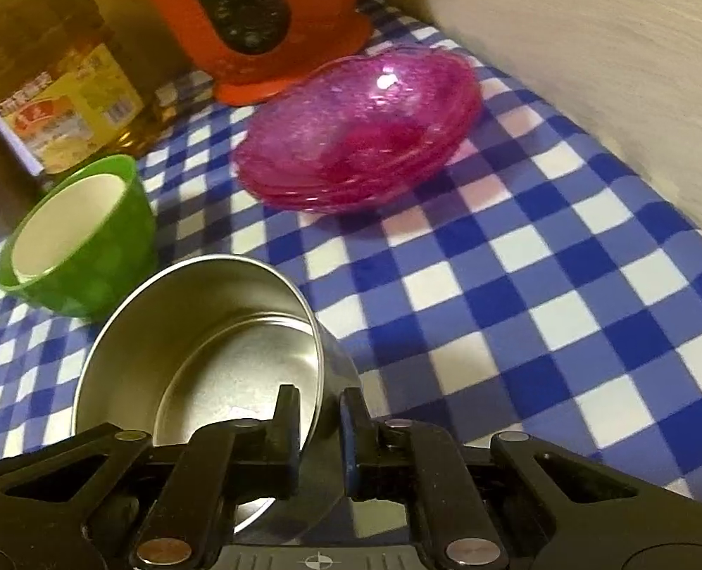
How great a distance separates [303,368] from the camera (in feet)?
0.617

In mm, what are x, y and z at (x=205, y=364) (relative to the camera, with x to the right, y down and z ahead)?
(-58, 32, 202)

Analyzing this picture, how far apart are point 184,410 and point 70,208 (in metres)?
0.298

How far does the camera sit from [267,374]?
0.193 m

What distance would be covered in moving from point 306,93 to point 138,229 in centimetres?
17.2

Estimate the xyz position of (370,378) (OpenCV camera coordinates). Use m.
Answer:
(0.010, 0.047, 0.261)

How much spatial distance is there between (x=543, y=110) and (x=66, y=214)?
39.5 centimetres

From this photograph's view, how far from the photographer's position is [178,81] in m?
0.655

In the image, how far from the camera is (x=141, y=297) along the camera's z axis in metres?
0.185

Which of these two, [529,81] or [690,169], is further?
[529,81]

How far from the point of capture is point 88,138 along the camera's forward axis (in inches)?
20.18

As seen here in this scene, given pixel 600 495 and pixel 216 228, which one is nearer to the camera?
pixel 600 495

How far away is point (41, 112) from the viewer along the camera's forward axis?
18.62 inches

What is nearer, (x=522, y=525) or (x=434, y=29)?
(x=522, y=525)

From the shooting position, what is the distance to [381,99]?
1.305 ft

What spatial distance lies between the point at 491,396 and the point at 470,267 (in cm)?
8.1

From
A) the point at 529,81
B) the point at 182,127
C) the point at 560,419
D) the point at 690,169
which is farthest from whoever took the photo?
the point at 182,127

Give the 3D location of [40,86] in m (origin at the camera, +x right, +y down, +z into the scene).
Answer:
(-0.324, -0.209, 0.455)

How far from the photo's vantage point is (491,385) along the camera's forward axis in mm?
234

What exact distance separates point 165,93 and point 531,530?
0.716m

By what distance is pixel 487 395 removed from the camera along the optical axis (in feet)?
0.761

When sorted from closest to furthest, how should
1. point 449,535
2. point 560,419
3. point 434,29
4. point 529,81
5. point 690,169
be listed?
point 449,535 < point 560,419 < point 690,169 < point 529,81 < point 434,29

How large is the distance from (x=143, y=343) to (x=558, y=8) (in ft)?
0.997
